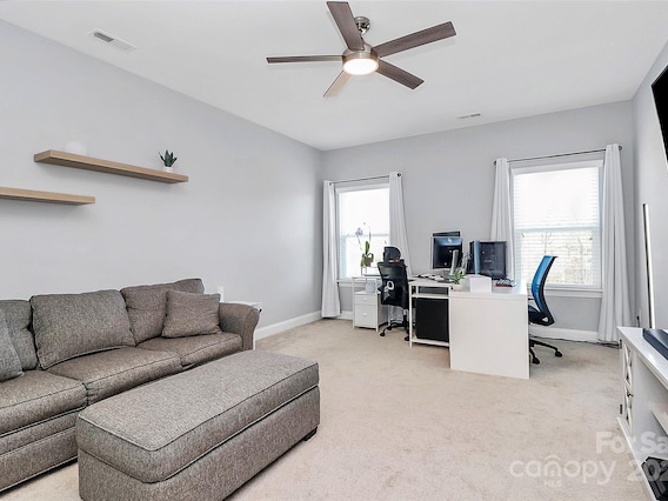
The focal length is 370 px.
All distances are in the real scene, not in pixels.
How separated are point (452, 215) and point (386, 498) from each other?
13.3 feet

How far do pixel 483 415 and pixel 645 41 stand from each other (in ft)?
10.5

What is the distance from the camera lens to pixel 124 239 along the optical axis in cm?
335

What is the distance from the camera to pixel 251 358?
7.85ft

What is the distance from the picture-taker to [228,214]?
4.43 metres

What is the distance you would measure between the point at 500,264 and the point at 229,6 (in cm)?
375

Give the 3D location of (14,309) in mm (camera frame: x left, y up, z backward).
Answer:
(2005, -373, -2374)

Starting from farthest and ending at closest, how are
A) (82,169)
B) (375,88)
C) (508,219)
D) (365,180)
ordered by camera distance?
(365,180)
(508,219)
(375,88)
(82,169)

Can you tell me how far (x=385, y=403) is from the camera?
2.78 meters

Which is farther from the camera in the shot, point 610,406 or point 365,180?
point 365,180

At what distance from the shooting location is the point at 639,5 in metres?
2.48

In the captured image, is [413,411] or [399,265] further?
[399,265]

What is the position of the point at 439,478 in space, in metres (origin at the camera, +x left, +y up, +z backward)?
(-0.54, -1.16, -1.89)

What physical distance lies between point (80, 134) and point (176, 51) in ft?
3.40

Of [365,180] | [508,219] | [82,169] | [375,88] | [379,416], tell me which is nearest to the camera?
[379,416]

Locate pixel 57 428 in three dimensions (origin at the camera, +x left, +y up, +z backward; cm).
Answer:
(145, -94, -198)

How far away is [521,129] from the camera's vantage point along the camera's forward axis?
4.70 metres

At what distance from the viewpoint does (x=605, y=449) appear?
2101mm

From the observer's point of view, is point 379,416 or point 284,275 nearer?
point 379,416

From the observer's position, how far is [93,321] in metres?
2.58

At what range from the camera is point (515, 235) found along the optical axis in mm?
4740

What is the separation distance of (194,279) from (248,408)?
2103mm

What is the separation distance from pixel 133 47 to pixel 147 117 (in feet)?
2.30
